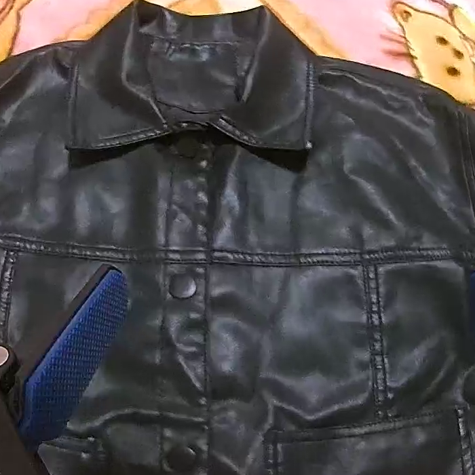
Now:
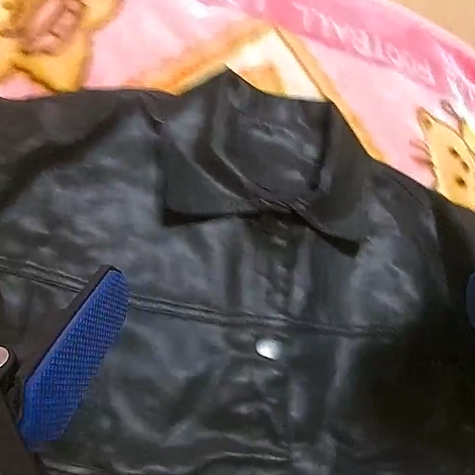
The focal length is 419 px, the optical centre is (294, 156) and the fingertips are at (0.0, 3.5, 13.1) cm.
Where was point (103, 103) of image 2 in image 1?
[17, 64]
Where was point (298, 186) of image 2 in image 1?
[223, 101]
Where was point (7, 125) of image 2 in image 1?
out of view
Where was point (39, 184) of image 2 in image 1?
out of view
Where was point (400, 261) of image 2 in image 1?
[363, 169]
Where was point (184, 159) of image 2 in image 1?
[89, 97]
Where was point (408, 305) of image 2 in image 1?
[377, 222]
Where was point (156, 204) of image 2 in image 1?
[65, 147]
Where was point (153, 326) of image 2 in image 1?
[60, 271]
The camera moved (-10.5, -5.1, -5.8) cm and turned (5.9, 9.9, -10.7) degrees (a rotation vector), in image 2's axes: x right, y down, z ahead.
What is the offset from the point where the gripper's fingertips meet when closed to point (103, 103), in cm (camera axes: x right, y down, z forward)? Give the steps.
Match in image 1: (17, 64)
Lens distortion: too large to triangulate
Depth ≈ 30.5 cm
Right of the camera ≈ -15.1 cm
Down from the camera ≈ -4.2 cm
From the fingertips = (right, down, depth) − fingertips = (-15.1, -4.2, 30.5) − (0.0, 3.5, 13.1) = (-15.1, -7.7, 17.4) cm
Is that point where the fingertips would close? no
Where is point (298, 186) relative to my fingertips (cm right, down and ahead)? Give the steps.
Match in image 1: (223, 101)
Lens distortion: small
With the camera's turn undone = (223, 101) rotated by (-5.9, -9.9, 10.7) degrees = (155, 123)
Parallax in x = 155 − 298 = -143 px
Pixels from centre = 155 − 294 = -139 px
Depth = (focal length × move right − pixels from centre × move ahead) / parallax = (419 × (-10.5) − (-139) × (-5.8)) / (-143) = (-4399.5 − 806.2) / (-143) = -5205.7 / (-143) = 36.4 cm
Right of the camera = (x − centre x) × depth / focal length = (298 − 294) × 36.4 / 419 = 0.3 cm
Down from the camera = (y − centre y) × depth / focal length = (186 − 156) × 36.4 / 419 = 2.6 cm
From the fingertips = (right, down, depth) − fingertips = (0.3, 2.6, 36.4) − (0.0, 3.5, 13.1) = (0.3, -0.9, 23.3) cm
Is that point where the fingertips would close? no
